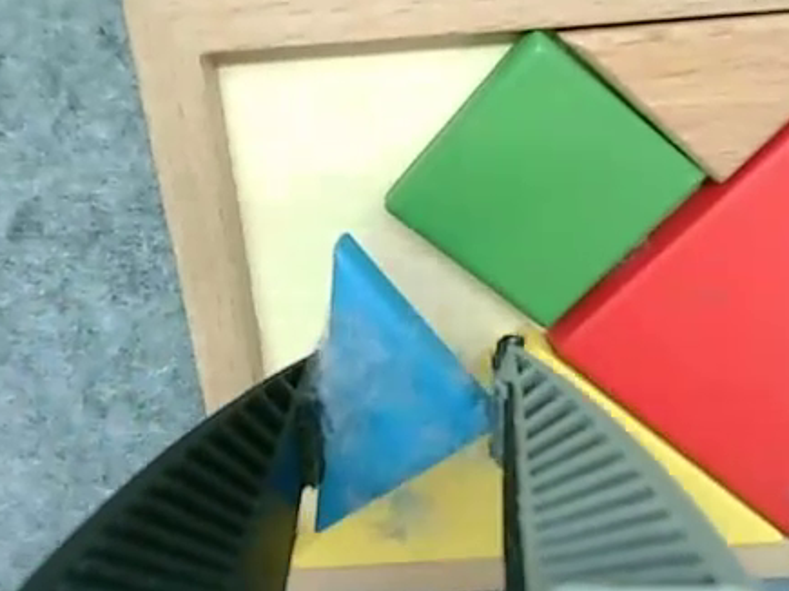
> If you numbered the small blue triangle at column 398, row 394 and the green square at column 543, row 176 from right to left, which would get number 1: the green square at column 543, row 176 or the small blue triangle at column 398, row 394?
the green square
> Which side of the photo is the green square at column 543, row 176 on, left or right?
right
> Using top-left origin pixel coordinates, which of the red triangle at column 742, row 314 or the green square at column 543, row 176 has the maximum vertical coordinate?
the red triangle
